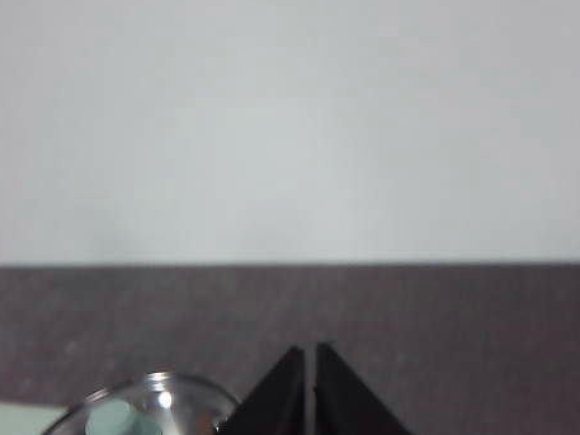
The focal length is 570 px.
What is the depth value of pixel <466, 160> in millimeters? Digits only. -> 710
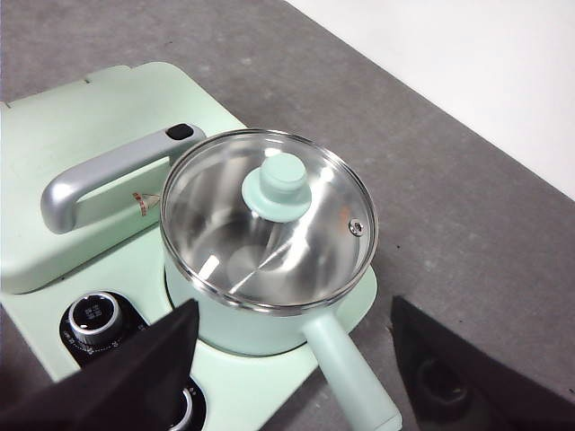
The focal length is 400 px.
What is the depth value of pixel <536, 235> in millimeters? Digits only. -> 546
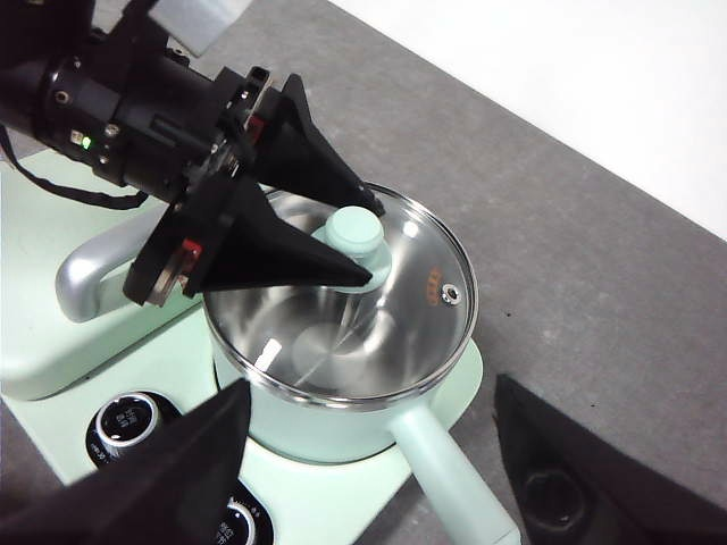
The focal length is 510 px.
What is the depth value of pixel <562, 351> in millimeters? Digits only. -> 469
